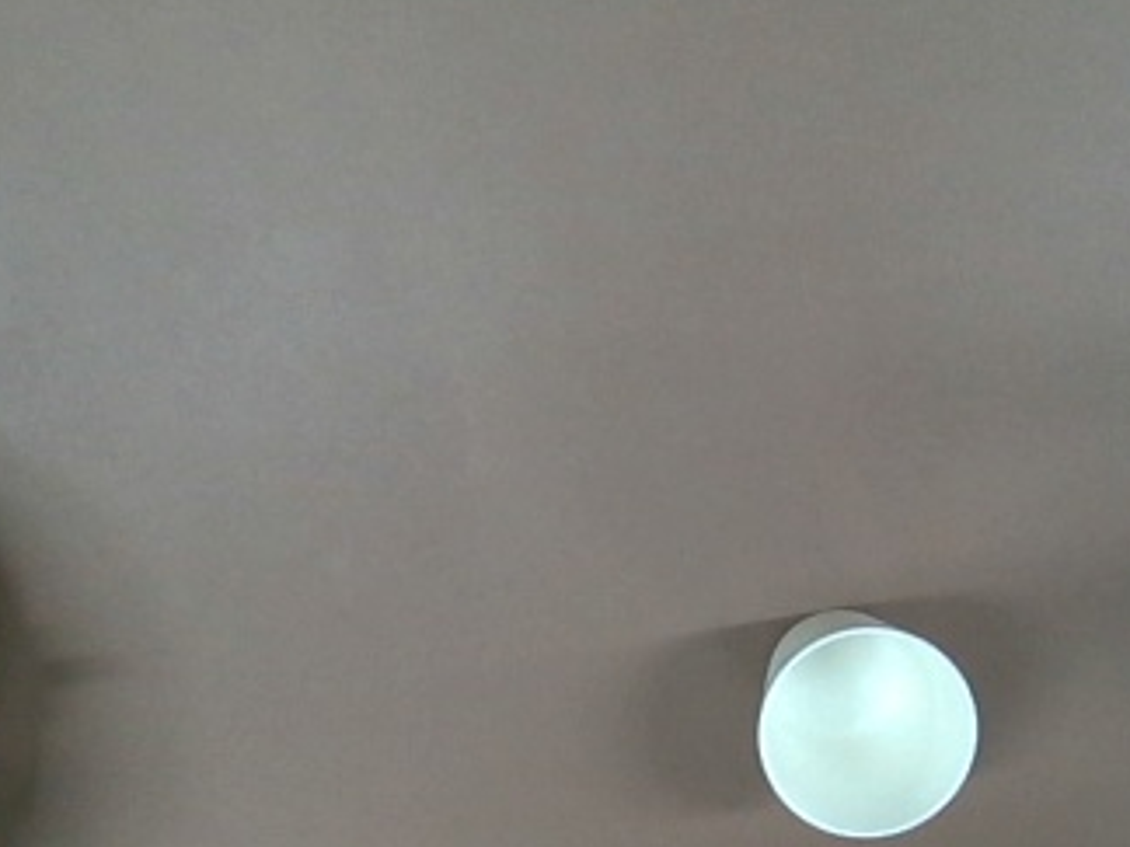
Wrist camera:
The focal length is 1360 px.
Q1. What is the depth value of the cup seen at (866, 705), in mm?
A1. The depth of the cup seen at (866, 705) is 515 mm.

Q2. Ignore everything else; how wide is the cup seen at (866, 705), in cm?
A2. Side to side, the width of the cup seen at (866, 705) is about 7.7 cm.

